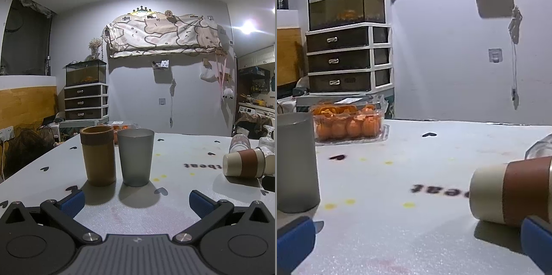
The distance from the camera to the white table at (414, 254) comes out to 28 cm.
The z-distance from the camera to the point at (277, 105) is 134 cm.
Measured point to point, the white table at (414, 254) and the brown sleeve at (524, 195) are 11 cm apart.
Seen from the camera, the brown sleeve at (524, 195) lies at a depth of 27 cm.
